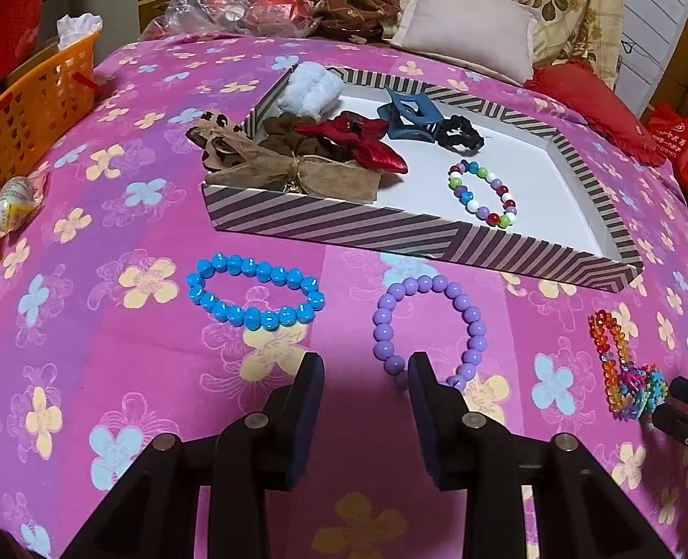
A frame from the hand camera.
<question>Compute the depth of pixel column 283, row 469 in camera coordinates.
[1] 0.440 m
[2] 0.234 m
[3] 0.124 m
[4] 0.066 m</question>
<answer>4</answer>
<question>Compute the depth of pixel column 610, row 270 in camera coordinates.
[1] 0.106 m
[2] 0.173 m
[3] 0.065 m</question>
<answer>2</answer>
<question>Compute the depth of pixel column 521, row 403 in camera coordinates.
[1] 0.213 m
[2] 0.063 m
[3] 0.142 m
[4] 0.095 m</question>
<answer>3</answer>
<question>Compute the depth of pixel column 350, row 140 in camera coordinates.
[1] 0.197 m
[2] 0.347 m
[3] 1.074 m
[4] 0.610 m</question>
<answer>1</answer>
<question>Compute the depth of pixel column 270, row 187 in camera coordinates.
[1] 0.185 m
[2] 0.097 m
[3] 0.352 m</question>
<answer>1</answer>
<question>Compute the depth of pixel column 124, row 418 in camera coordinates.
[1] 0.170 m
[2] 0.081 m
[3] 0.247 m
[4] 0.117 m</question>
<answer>4</answer>
